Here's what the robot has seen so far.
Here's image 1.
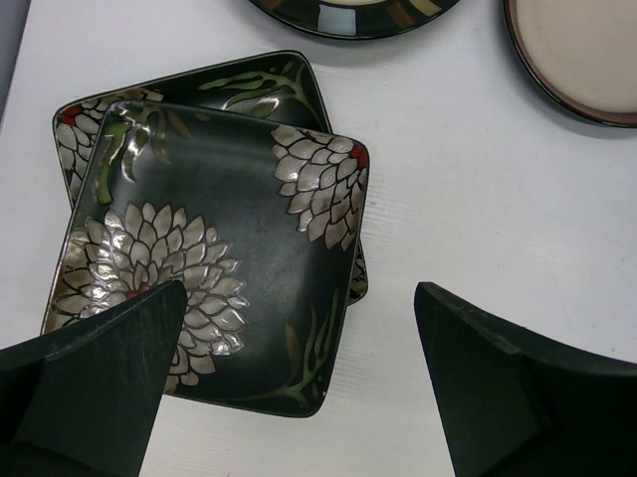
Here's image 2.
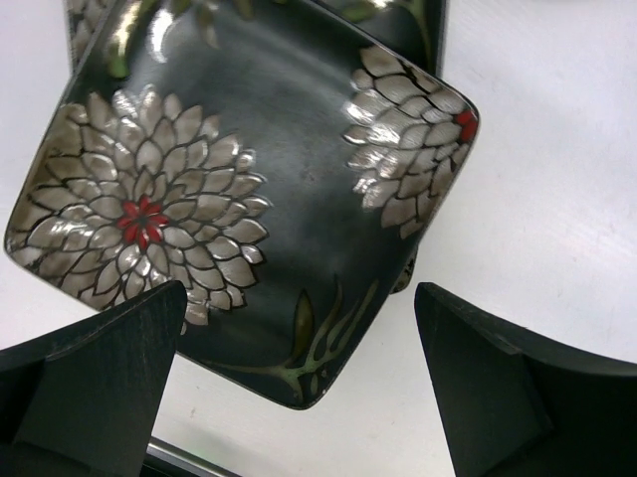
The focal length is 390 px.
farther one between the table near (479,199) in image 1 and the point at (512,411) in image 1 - The table near (479,199) in image 1.
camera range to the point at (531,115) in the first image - 12.3 in.
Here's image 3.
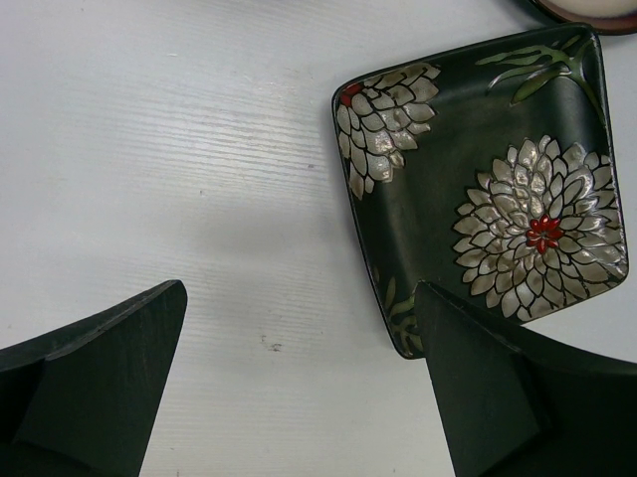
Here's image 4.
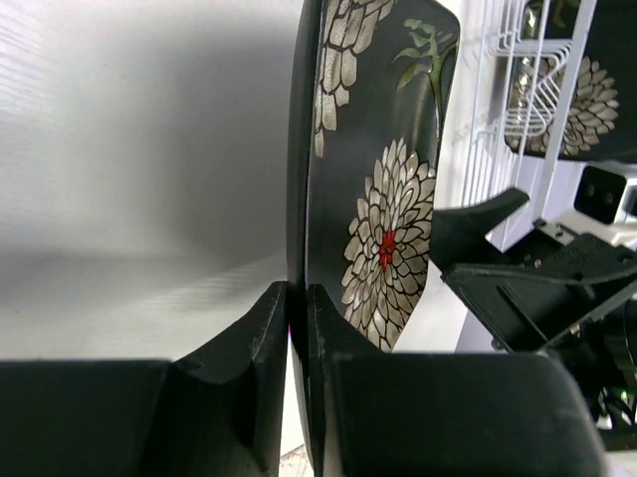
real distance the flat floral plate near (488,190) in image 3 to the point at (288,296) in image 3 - 6.4 in.
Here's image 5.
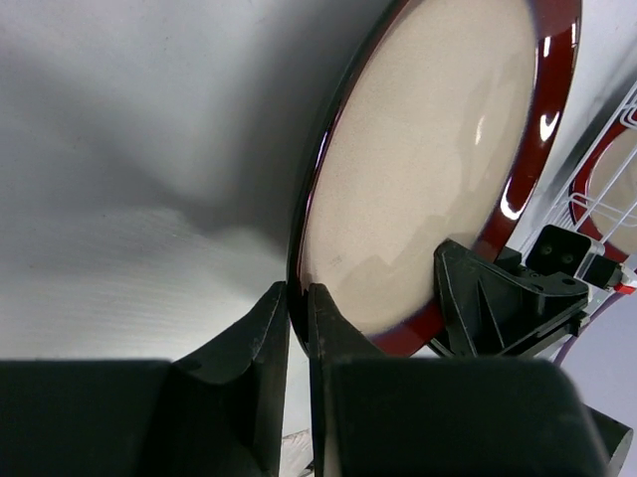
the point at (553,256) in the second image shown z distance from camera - 10.0 in.
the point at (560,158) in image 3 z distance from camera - 11.0 in.
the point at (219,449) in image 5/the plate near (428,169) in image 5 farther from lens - The plate near (428,169) in image 5.
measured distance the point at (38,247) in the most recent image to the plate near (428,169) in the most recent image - 6.2 in.
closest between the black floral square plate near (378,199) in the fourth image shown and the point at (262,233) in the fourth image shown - The black floral square plate near (378,199) in the fourth image shown.
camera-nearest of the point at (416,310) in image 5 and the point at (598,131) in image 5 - The point at (416,310) in image 5.
